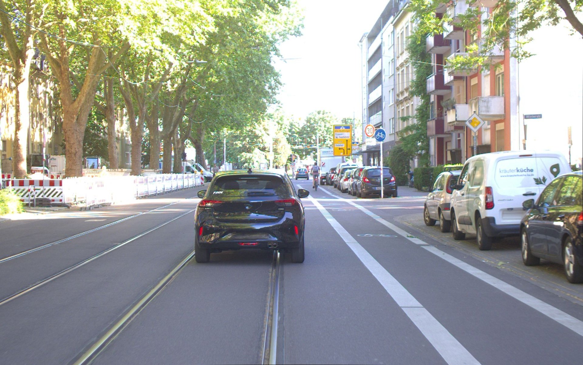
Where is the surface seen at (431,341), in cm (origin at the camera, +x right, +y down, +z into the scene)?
(123, 140, 901)

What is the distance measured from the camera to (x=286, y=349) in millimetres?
8700

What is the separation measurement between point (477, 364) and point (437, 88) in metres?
66.4

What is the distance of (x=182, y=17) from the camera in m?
44.3

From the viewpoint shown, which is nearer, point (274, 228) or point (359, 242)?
point (274, 228)

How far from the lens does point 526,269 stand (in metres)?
15.7

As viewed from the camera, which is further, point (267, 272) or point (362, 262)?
point (362, 262)

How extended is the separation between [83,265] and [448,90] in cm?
5387

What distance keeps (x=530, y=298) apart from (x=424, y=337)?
10.6 feet

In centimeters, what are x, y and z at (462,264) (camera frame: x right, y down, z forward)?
(274, 135, 1651)

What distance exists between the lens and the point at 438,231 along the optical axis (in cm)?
2491

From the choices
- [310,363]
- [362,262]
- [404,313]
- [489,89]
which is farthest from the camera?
[489,89]

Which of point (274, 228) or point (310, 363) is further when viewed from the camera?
point (274, 228)

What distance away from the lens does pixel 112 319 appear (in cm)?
1037

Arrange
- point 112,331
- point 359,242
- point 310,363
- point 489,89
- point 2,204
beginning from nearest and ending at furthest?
point 310,363
point 112,331
point 359,242
point 2,204
point 489,89

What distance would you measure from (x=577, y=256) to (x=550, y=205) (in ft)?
6.50

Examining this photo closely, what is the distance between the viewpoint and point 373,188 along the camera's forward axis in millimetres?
48884

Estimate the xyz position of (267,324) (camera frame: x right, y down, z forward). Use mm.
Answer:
(-214, 1395, 10051)

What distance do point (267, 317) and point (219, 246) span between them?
16.1 ft

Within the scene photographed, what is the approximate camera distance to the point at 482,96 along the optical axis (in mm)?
57267

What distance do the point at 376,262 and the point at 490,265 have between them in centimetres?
183

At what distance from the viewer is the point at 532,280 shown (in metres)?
14.2

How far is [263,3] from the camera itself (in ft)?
173
